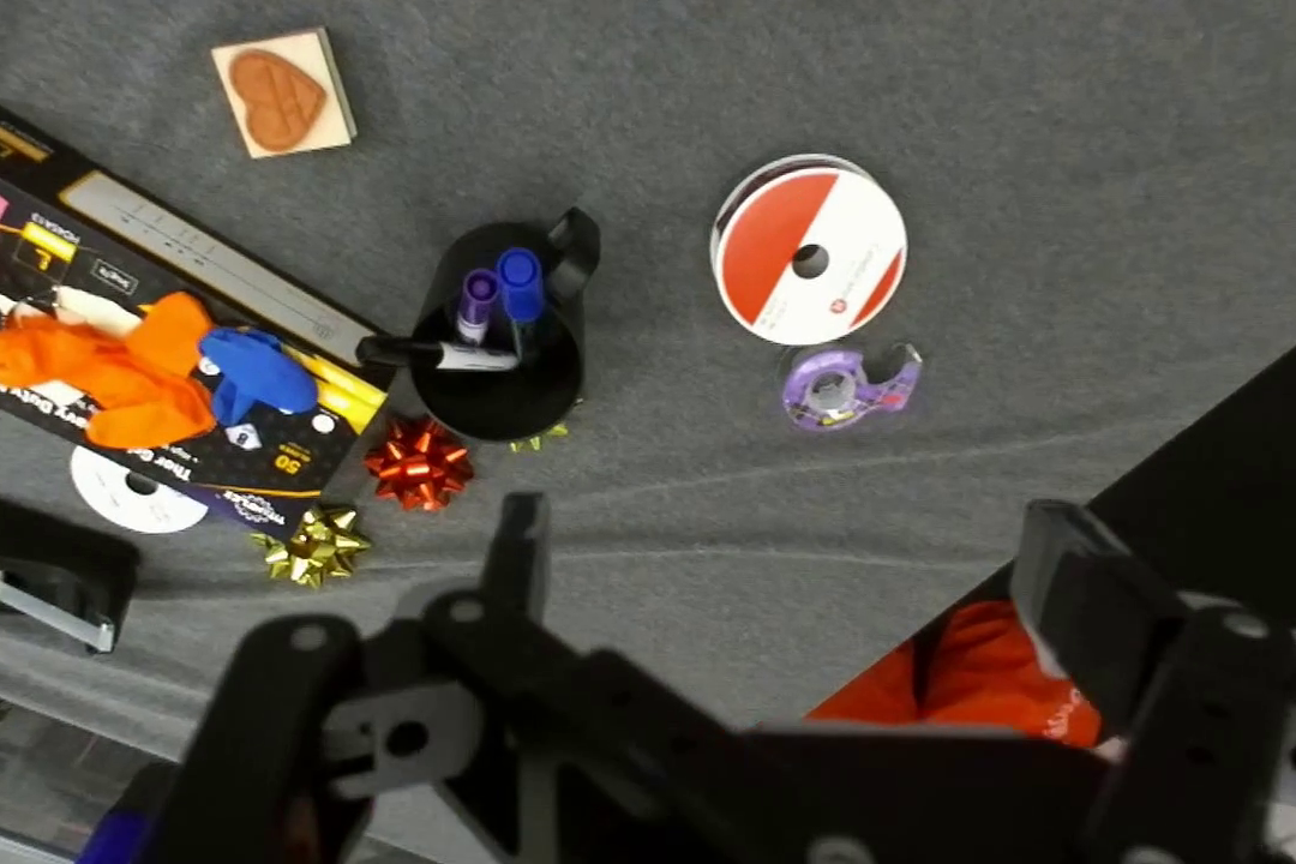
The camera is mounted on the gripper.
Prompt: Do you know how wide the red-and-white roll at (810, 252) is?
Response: 98 mm

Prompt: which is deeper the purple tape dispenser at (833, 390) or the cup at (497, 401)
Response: the purple tape dispenser

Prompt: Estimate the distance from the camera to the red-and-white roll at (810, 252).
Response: 471 mm

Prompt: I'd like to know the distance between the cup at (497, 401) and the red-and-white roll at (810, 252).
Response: 184 mm

